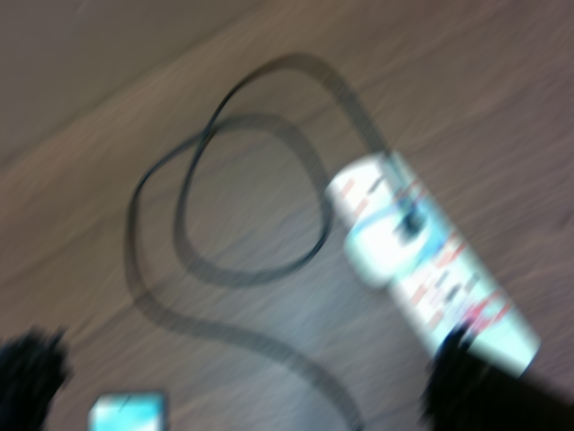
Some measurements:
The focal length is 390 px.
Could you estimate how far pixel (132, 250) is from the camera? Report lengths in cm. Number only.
40.9
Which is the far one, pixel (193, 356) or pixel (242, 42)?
pixel (242, 42)
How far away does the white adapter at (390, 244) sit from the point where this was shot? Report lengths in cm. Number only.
30.5
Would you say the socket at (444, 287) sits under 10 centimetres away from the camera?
no
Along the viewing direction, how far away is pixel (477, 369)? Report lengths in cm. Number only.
8.3
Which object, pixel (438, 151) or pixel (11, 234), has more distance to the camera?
pixel (11, 234)
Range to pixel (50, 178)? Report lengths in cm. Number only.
46.0
